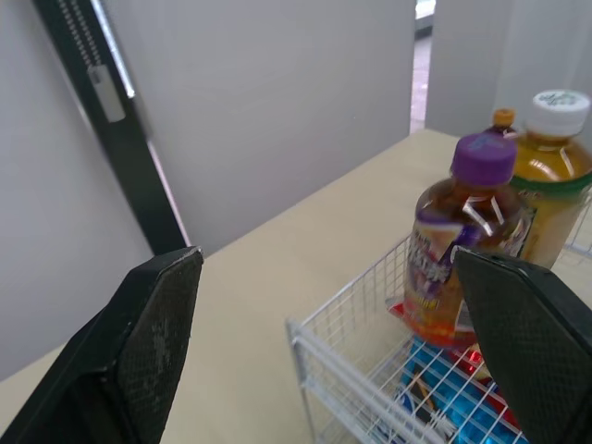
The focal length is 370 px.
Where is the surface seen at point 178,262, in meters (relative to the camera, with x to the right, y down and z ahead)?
(-0.027, 0.009, 0.084)

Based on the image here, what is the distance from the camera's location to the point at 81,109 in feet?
1.716

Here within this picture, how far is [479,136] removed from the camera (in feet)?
0.705

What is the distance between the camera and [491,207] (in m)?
0.208

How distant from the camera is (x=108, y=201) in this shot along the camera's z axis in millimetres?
610

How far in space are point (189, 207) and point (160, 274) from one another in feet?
2.196

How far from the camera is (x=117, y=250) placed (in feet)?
2.153

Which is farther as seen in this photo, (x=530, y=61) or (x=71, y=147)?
(x=530, y=61)

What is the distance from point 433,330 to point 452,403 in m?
0.076

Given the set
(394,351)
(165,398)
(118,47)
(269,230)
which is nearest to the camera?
(165,398)

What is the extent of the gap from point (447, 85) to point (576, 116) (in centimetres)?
84.3

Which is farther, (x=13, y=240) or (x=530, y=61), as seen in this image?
(x=530, y=61)

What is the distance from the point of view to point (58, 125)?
1.699ft

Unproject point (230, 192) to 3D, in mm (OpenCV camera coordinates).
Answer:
(-139, -61, 766)

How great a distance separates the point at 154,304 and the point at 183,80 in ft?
2.031

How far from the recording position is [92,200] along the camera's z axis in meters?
0.593

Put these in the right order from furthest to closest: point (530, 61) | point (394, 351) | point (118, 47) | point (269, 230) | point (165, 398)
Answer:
point (530, 61)
point (269, 230)
point (118, 47)
point (394, 351)
point (165, 398)

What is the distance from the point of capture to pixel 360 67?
2.778 feet

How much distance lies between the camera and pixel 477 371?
0.290m

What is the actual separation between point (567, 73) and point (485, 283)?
1.252m

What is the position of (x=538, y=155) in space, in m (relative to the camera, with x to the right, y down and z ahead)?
(0.152, -0.042, 0.227)

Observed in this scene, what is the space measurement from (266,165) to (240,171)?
0.220 ft

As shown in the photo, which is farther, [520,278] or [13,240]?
[13,240]
